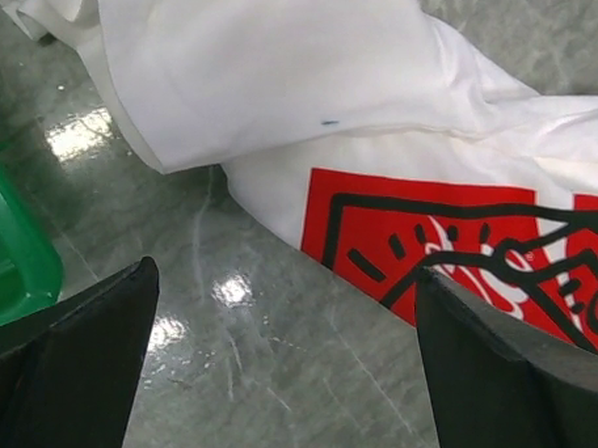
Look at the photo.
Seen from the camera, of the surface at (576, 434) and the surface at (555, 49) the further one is the surface at (555, 49).
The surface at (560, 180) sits 0.275 metres from the camera.
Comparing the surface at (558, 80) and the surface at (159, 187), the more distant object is the surface at (558, 80).
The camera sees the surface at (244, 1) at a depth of 0.204 metres.
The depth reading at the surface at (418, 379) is 0.303 metres.
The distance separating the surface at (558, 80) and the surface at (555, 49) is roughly 0.018 metres.
